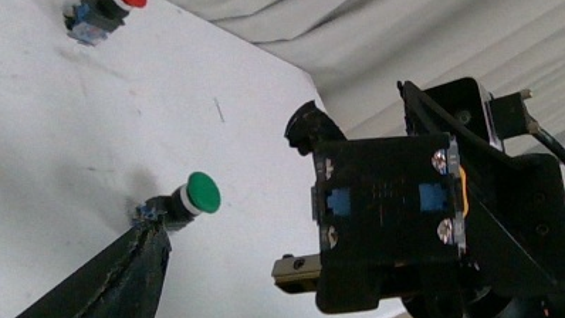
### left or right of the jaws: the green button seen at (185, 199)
It's left for the green button seen at (185, 199).

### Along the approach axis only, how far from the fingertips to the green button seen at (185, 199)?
Estimated 29.1 centimeters.

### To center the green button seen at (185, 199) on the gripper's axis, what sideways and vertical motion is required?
Go 13.6 centimeters left and 23.4 centimeters down.

